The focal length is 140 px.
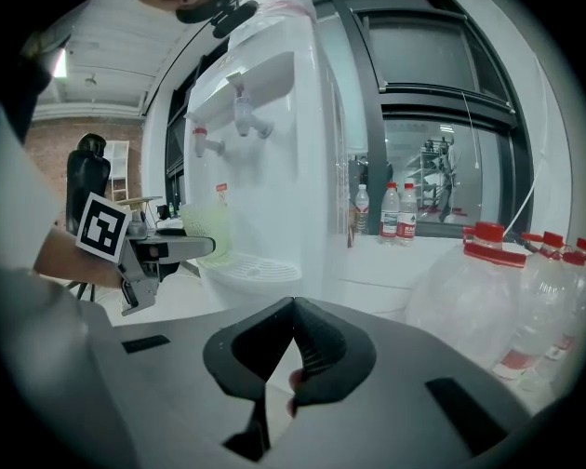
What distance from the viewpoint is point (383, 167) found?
51.7 centimetres

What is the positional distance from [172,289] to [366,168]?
55.46 inches

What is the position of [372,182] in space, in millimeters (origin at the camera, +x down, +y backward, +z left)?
(-228, -555, -355)

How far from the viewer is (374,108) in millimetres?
455

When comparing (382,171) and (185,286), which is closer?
(382,171)

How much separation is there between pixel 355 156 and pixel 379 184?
0.221 meters

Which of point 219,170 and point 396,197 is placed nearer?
point 219,170

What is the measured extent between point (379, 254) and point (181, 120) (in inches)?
101.37

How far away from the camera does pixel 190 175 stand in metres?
0.242

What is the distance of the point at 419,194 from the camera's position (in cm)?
58.7

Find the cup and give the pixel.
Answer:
(205, 227)

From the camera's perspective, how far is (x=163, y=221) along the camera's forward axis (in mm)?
1429

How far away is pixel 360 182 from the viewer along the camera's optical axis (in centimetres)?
65.6

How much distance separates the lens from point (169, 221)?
58.33 inches

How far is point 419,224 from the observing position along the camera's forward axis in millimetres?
566

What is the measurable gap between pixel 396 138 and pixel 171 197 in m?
2.643

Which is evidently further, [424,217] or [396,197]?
[424,217]

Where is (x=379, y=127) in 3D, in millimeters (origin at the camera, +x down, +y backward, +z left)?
(-474, -474, -390)
